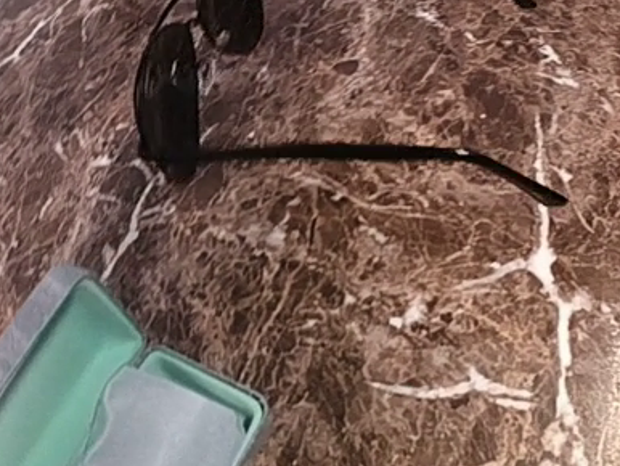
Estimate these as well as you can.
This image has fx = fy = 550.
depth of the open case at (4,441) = 17.3cm
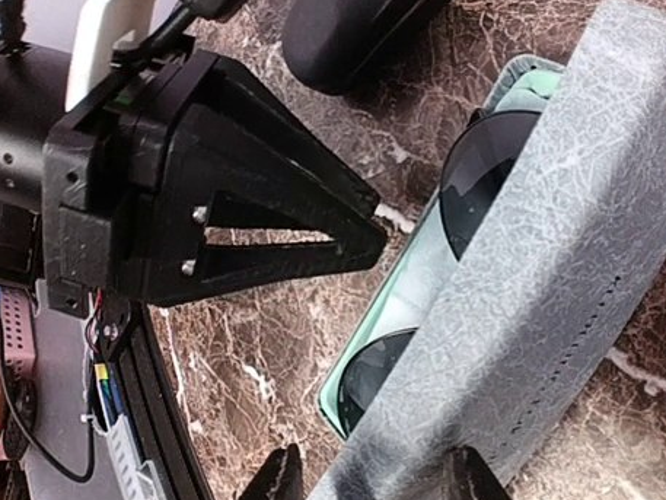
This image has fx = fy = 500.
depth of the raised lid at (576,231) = 7.5cm
